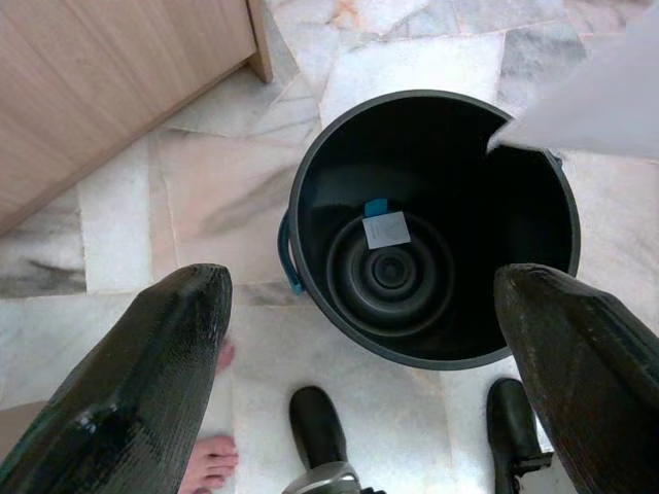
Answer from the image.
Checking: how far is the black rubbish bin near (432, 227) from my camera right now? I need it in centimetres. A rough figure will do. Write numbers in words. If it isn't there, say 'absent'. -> Sixty-seven centimetres.
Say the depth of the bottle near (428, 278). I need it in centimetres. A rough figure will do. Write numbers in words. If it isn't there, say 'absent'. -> absent
